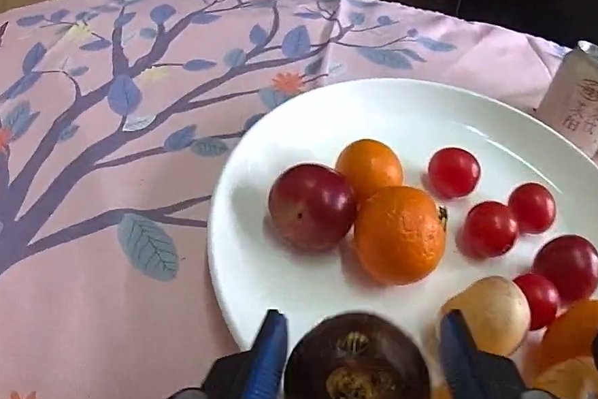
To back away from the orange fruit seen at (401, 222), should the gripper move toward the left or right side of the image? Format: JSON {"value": "left"}
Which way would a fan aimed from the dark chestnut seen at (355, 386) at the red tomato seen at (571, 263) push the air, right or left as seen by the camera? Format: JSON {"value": "right"}
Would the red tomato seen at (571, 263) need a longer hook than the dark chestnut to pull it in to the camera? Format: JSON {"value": "yes"}
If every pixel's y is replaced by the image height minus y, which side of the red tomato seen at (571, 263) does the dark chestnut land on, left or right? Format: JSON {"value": "left"}
